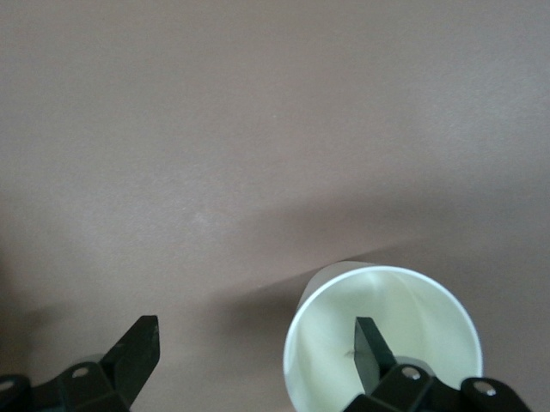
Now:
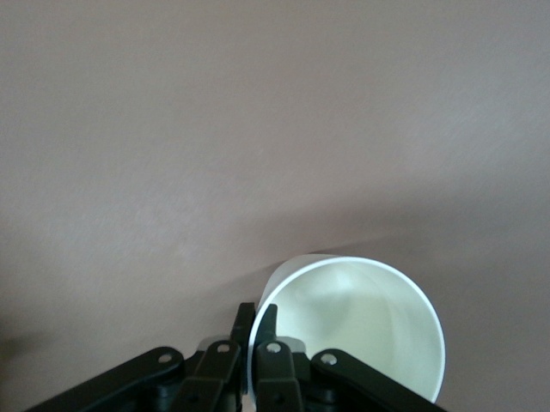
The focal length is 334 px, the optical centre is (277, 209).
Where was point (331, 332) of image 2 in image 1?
[354, 297]
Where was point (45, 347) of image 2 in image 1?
[68, 318]
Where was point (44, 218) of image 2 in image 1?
[61, 190]
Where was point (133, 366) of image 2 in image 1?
on the gripper
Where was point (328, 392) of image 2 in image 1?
on the gripper
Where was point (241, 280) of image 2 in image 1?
[262, 247]
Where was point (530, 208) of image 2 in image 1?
out of view
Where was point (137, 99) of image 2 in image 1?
[149, 67]
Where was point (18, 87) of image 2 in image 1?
[30, 58]
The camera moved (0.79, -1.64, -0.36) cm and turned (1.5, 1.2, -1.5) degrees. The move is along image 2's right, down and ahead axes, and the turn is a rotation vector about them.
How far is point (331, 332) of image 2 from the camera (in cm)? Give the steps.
Same point in image 1: (354, 297)
Lens distortion: small
Without the rotation = (354, 297) rotated by (-1.5, -1.2, 1.5) degrees = (345, 308)
Parallax in y = 308 - 332 = -24 px
Pixels from centre = 308 - 209 = 99 px
Depth = (focal length * move down - pixels from centre * move ahead) / parallax = (334 * (-1.64) - 99 * (-0.36)) / (-24) = (-547.76 - (-35.64)) / (-24) = -512.12 / (-24) = 21.3 cm
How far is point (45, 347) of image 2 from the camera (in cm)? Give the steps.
Same point in image 1: (68, 318)
Lens distortion: small
Without the rotation = (68, 318) rotated by (-1.5, -1.2, 1.5) degrees = (53, 324)
Parallax in y = 324 - 347 = -23 px
Pixels from centre = 324 - 209 = 115 px
Depth = (focal length * move down - pixels from centre * move ahead) / parallax = (334 * (-1.64) - 115 * (-0.36)) / (-23) = (-547.76 - (-41.4)) / (-23) = -506.36 / (-23) = 22.0 cm
